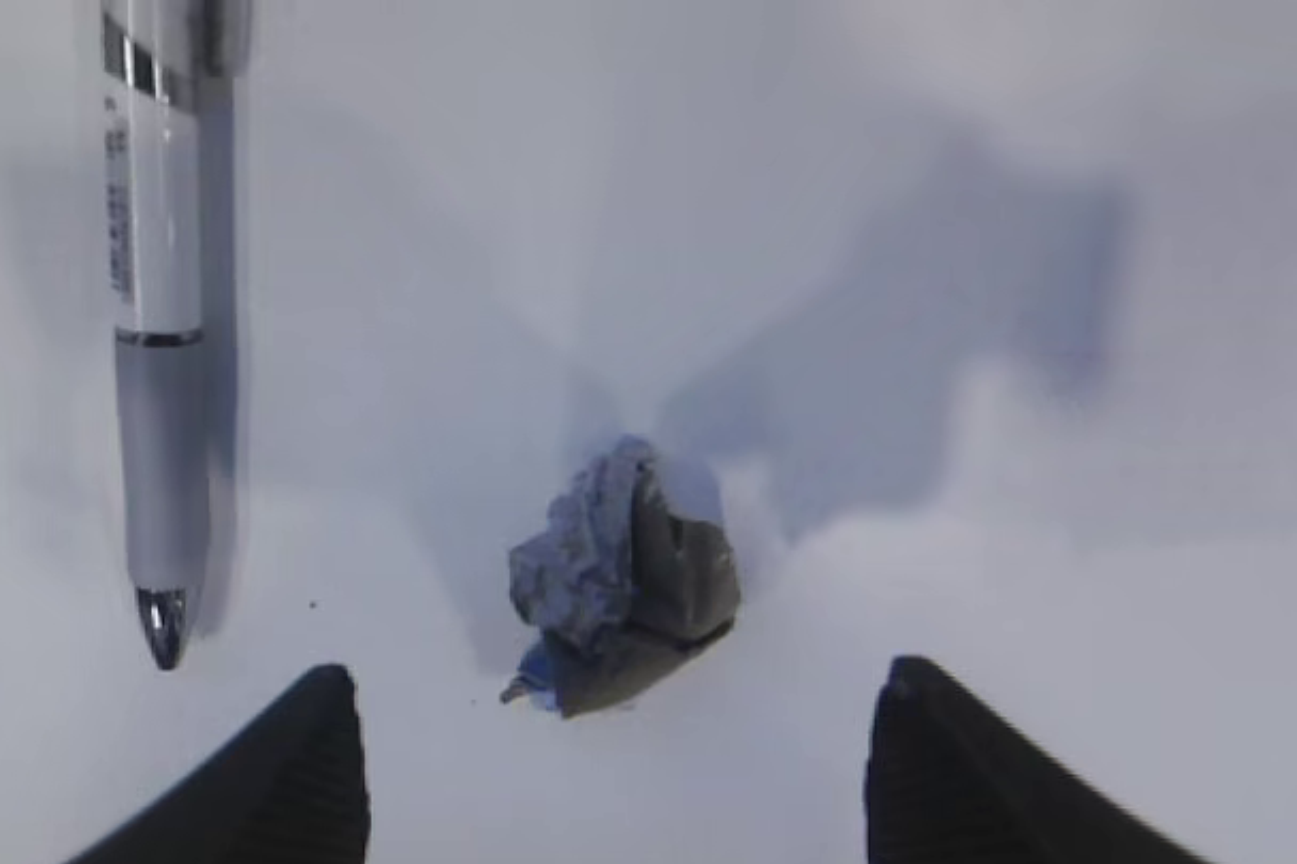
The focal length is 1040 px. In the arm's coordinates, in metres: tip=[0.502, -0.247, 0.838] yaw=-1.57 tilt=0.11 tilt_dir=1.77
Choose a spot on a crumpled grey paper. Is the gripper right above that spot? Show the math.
Crumpled grey paper: at (619, 574)
Where the gripper would land: (622, 592)
Error right in the picture: about 0.000 m
Error up in the picture: about 0.000 m
Picture right, in the arm's axes = (cos(yaw), sin(yaw)) = (cos(-1.57), sin(-1.57)) = (0.001, -1.000)
Picture up, in the arm's axes = (-sin(yaw), cos(yaw)) = (1.000, 0.001)
Move = error right * picture right + error up * picture up = 0.000 * (0.001, -1.000) + 0.000 * (1.000, 0.001) = (0.000, 0.000) m
Goal = tip + move = (0.502, -0.247) + (0.000, 0.000) = (0.502, -0.247) m
Length of the move = sqrt(0.000^2 + 0.000^2) = 0.000 m
Lined up (within 0.02 m)? 0.000 < 0.02, so yes
